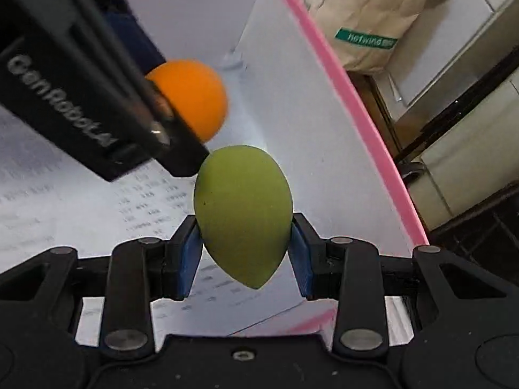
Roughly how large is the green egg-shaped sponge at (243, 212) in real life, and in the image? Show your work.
Real span ≈ 4.9 cm
Opposite edges: (243, 145), (243, 284)
Apparent span = 284 − 145 = 139 px
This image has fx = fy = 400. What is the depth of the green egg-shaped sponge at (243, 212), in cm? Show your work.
Distance from the camera = focal length × real span ÷ apparent span = 400 × 4.9 ÷ 139 = 14.1 cm
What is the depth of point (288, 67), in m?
0.257
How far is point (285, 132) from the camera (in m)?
0.272
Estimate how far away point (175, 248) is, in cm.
10.7
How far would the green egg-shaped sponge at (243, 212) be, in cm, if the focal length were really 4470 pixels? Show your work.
Distance from the camera = focal length × real span ÷ apparent span = 4470 × 4.9 ÷ 139 = 157.6 cm
